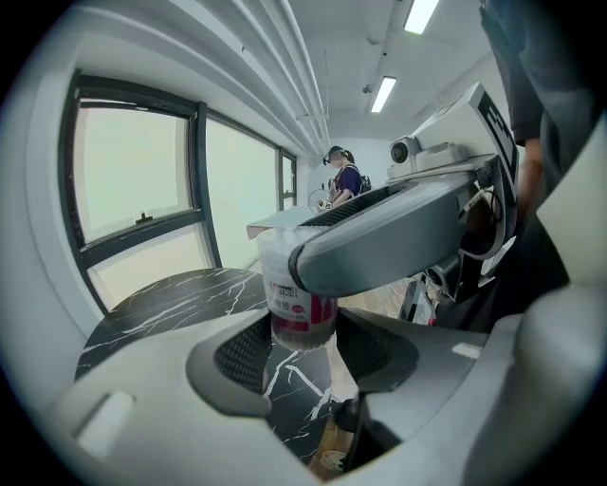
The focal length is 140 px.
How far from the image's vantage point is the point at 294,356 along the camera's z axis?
0.279 metres

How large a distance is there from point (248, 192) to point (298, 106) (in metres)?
1.200

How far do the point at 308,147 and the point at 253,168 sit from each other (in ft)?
6.521

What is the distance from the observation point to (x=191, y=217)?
91.4cm

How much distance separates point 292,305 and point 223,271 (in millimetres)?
646

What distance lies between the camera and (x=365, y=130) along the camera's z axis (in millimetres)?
3369

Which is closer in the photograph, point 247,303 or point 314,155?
point 247,303

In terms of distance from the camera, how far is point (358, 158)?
144.61 inches

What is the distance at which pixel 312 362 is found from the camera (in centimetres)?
26.7

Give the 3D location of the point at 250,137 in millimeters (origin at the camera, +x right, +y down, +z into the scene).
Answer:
(-676, -1316, 1554)

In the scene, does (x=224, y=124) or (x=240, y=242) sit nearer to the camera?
(x=224, y=124)

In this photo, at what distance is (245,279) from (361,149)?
177.89 inches

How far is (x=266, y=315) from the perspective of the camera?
8.0 centimetres

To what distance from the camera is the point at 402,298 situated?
1.317 meters

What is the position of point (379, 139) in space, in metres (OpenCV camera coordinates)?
(2.195, -2.903, 3.356)

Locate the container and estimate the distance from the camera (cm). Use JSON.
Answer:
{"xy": [302, 303], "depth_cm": 7.1}

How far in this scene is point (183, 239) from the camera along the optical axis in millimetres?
908
